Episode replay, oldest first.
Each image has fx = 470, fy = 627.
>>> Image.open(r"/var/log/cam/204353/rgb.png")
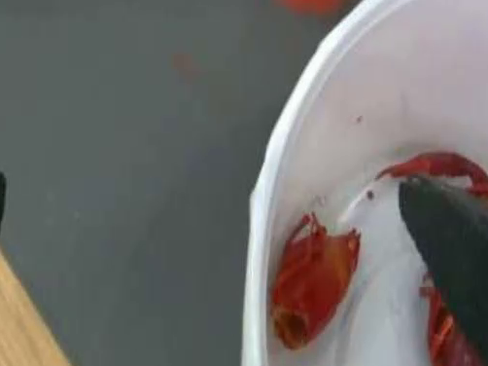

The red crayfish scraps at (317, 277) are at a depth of 21 cm.
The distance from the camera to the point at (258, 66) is 27 cm.
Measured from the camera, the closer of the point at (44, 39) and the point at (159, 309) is the point at (159, 309).
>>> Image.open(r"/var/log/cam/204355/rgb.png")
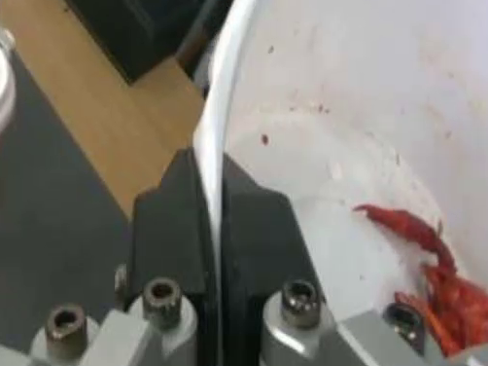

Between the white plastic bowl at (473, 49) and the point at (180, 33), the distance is 58 cm.
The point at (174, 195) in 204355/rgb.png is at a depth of 11 cm.
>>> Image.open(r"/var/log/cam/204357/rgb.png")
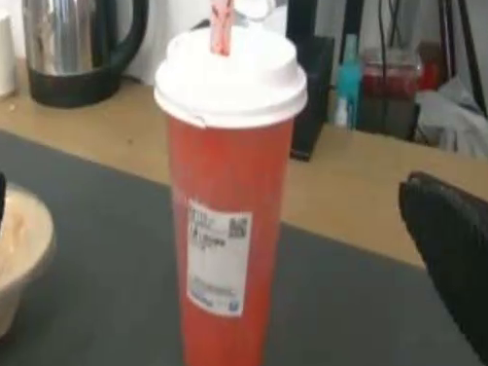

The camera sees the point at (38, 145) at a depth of 61 cm.
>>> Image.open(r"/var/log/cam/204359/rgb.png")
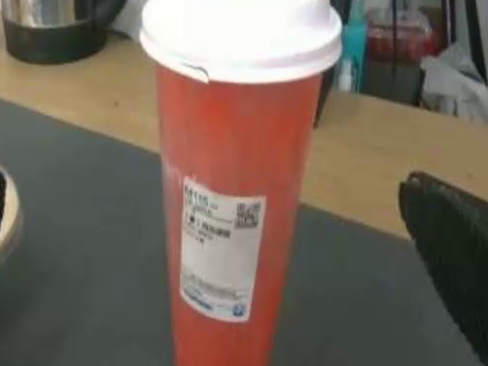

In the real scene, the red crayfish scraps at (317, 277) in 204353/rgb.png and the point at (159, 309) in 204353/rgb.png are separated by 7 cm, point to point.
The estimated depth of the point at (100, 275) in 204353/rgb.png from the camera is 22 cm.
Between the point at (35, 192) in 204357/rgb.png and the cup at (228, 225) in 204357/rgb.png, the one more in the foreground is the cup at (228, 225) in 204357/rgb.png.
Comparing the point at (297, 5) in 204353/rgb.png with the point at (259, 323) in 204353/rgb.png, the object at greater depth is the point at (297, 5) in 204353/rgb.png.
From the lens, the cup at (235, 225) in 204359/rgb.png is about 22 cm away.
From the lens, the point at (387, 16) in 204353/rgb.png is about 18 cm away.
